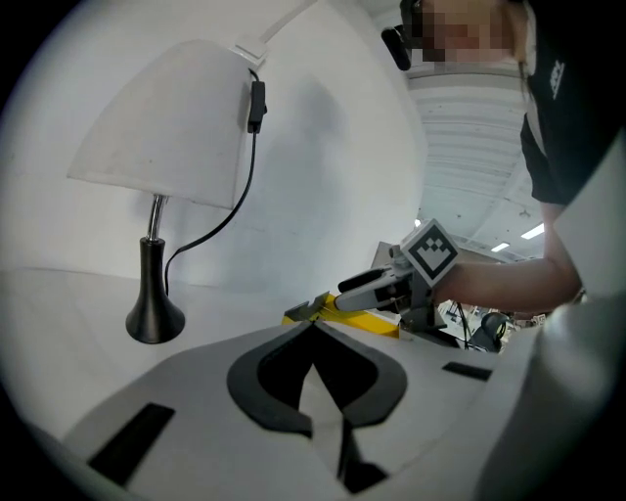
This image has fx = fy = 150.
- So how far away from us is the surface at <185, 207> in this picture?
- 251 mm
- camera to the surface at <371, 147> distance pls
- 609 mm
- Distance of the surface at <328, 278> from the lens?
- 663 mm
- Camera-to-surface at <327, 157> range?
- 460 mm
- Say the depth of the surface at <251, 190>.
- 340 mm
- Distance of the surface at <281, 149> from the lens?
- 352 mm
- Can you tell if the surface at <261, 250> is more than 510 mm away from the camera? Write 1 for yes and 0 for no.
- 0
